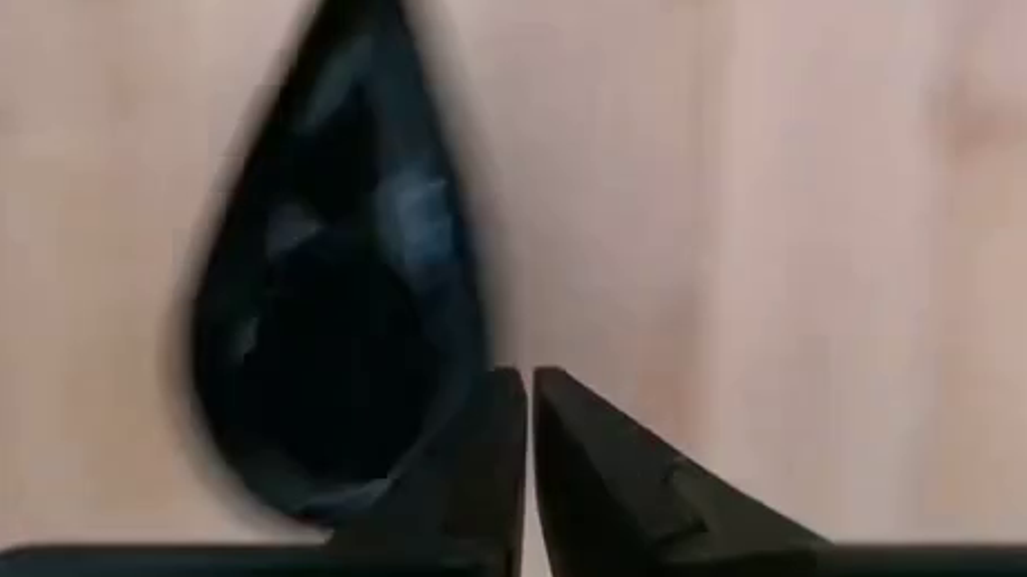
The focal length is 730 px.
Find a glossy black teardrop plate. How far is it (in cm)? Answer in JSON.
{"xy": [341, 361], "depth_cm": 11.8}
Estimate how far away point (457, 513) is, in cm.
6.3
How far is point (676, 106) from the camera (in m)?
0.133
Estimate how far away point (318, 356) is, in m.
0.118
